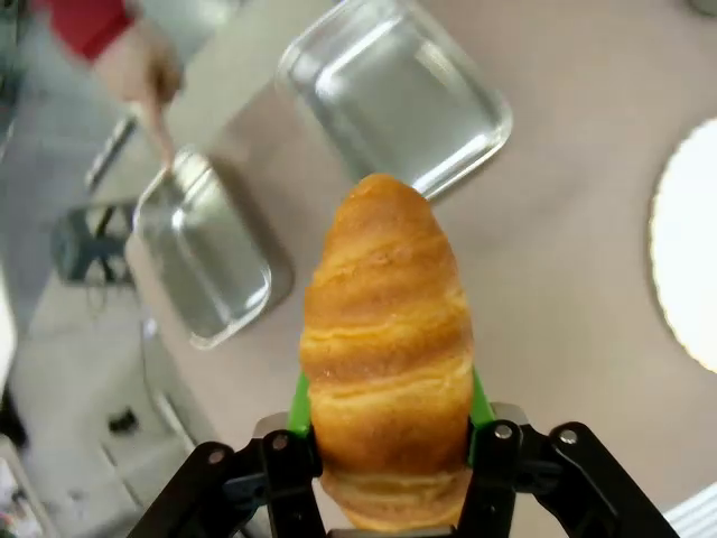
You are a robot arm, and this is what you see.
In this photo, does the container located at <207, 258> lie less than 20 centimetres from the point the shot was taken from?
No.
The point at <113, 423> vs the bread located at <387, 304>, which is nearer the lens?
bread located at <387, 304>
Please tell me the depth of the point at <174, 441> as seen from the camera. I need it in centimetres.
166.7
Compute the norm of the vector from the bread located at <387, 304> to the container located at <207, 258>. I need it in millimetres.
373
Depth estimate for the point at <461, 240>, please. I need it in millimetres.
335
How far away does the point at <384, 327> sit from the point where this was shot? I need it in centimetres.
10.8
